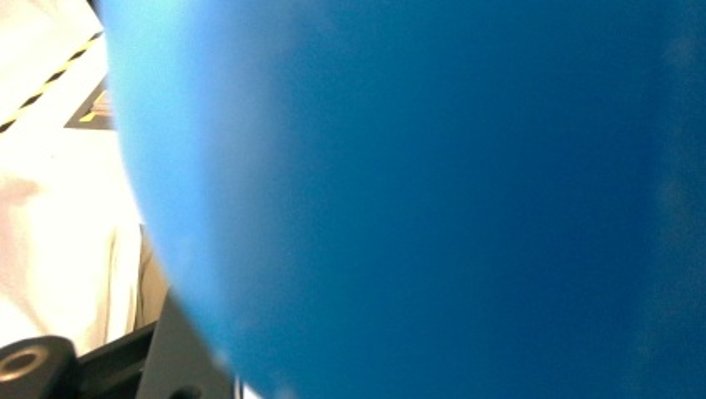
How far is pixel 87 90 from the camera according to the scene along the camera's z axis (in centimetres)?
144.6

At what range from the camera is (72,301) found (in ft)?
1.050

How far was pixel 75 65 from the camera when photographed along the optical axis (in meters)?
1.557

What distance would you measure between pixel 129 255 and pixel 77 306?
8.8 centimetres

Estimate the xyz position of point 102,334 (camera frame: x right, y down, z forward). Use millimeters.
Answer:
(-232, 126, 333)

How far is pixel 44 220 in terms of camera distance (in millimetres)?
354

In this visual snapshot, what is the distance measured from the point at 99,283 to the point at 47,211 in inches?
3.78

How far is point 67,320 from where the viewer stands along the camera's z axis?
31.3 centimetres

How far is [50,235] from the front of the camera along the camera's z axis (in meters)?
0.344

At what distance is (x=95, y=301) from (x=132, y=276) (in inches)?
2.26

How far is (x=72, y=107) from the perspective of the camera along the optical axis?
138.7 cm

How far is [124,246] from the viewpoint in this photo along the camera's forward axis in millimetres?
405

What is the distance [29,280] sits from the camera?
306 millimetres

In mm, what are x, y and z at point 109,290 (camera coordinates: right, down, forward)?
(-244, 91, 360)

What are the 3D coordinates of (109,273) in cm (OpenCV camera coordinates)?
(-24.7, 7.6, 36.5)
